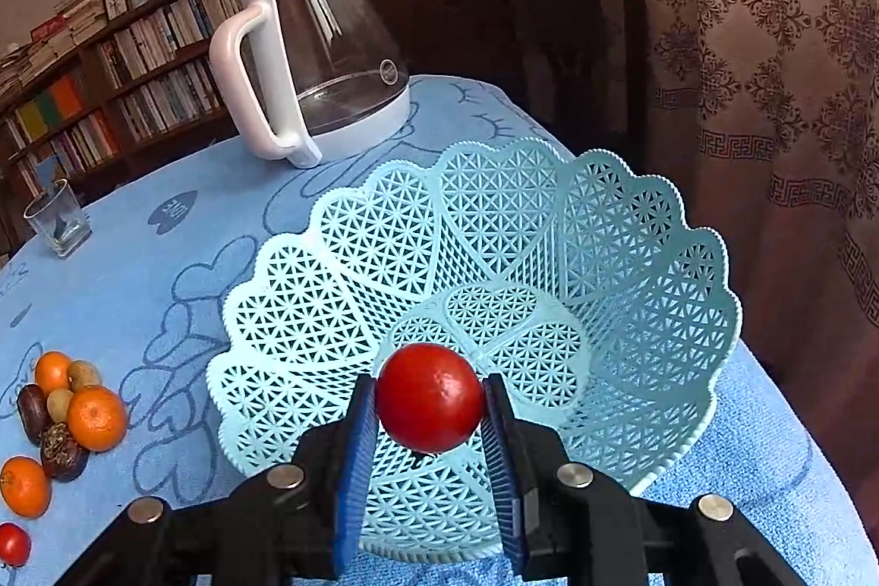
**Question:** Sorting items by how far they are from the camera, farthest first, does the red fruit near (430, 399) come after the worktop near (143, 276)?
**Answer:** Yes.

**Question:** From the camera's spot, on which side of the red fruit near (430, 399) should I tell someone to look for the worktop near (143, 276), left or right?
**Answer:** Left.

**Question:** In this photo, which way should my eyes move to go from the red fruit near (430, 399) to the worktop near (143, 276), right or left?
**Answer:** Left.

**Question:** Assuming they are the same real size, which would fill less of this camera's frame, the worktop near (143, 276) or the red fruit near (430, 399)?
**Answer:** The worktop.

